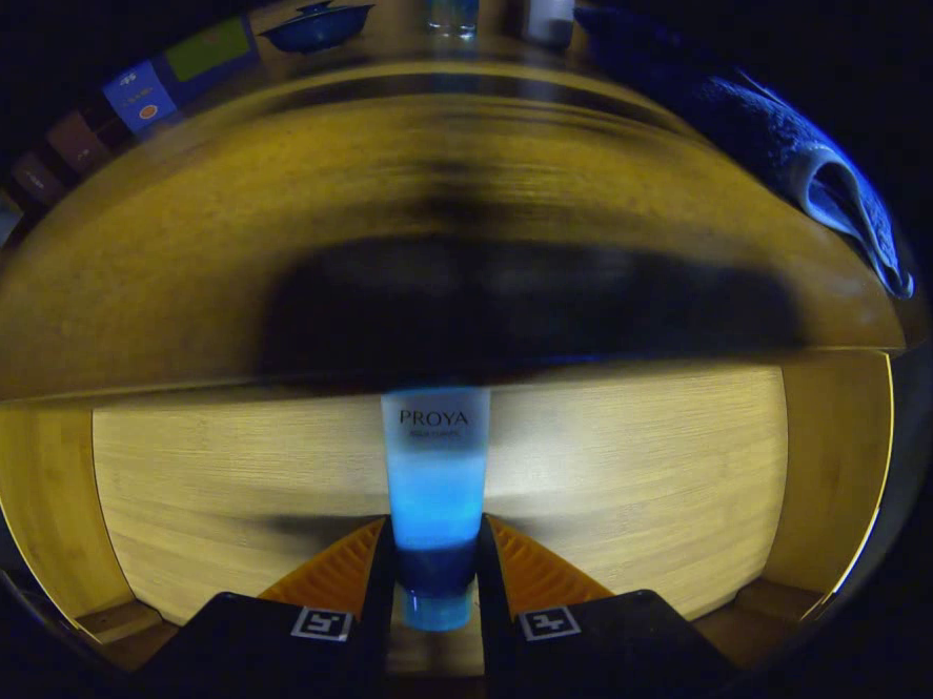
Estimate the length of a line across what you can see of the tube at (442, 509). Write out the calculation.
True span ~ 3.1 cm
Edges: (390, 509), (483, 509)
Span in pixels = 483 - 390 = 93 px
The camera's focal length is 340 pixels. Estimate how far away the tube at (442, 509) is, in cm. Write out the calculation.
Distance from the camera = focal length * true span / span in pixels = 340 * 3.1 / 93 = 11.3 cm
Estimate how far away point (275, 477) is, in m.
0.149
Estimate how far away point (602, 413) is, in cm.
14.9
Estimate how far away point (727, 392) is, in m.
0.150
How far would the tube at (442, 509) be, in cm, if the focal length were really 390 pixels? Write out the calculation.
Distance from the camera = focal length * true span / span in pixels = 390 * 3.1 / 93 = 13.0 cm
